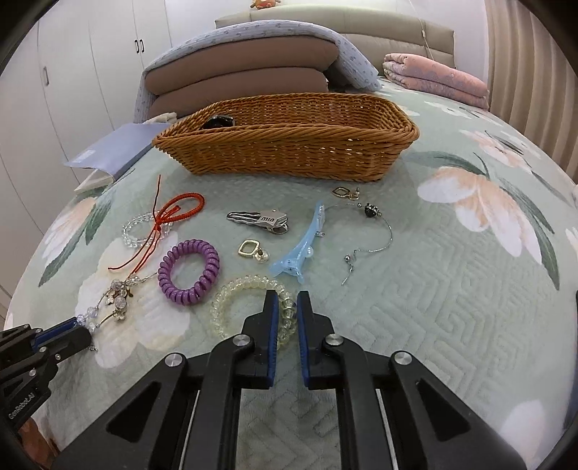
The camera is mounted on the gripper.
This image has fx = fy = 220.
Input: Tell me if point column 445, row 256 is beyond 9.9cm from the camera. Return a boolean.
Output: True
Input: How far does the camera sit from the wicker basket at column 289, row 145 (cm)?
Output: 18.3cm.
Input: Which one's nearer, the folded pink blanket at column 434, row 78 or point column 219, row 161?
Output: Point column 219, row 161.
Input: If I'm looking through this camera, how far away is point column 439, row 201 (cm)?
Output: 18.0cm.
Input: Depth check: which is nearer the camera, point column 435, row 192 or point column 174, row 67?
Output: Point column 435, row 192.
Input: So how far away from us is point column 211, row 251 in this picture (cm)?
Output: 15.6cm.
